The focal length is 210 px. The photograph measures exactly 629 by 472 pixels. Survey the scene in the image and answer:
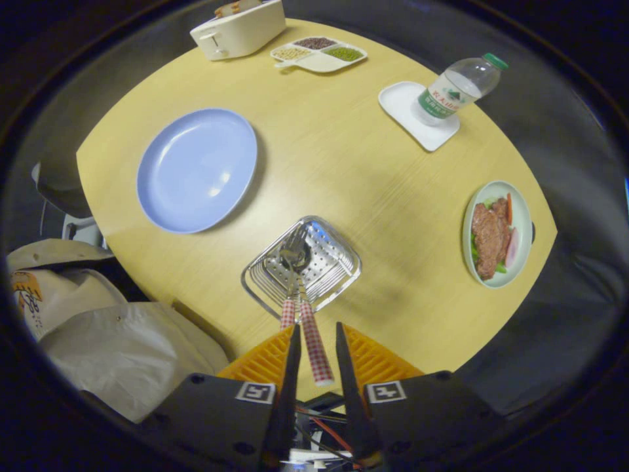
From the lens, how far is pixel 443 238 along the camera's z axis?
0.288 m

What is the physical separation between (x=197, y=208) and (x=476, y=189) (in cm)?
45.0

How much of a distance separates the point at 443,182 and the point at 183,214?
0.403 metres

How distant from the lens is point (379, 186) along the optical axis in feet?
0.935

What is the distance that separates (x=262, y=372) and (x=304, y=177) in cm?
26.4

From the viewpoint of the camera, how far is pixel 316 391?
31.7cm

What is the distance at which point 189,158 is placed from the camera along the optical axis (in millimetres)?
274

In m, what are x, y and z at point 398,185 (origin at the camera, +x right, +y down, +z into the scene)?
(0.120, -0.084, 0.285)

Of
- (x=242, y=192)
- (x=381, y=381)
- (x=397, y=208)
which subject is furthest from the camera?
(x=397, y=208)

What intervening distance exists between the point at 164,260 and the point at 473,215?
50.5cm

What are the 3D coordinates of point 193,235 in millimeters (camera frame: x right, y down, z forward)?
(-187, -4, 295)

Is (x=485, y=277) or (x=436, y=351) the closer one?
(x=485, y=277)

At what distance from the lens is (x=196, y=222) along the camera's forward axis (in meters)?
0.276

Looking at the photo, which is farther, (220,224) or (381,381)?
(220,224)

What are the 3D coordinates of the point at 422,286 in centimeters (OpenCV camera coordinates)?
(16.5, 8.9, 29.2)

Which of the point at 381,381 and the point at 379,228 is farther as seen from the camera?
the point at 379,228

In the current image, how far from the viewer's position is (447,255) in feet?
0.949

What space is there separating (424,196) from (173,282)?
0.433 meters

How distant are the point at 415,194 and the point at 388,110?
0.538ft

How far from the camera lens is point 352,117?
0.278 metres

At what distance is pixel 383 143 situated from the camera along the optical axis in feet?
0.922

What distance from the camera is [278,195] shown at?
28.6 cm

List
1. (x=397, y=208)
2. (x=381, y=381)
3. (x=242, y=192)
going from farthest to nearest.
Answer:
(x=397, y=208), (x=242, y=192), (x=381, y=381)
